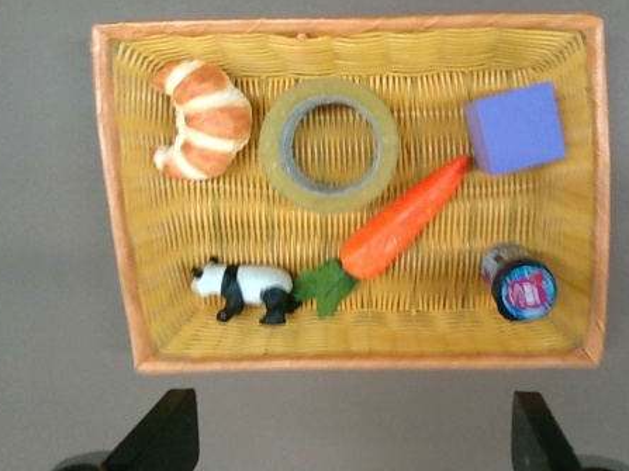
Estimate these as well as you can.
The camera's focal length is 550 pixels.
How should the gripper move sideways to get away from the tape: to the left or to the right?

right

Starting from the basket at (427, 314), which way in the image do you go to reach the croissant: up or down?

up

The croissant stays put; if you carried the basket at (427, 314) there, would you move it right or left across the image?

left

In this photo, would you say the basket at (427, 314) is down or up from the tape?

down

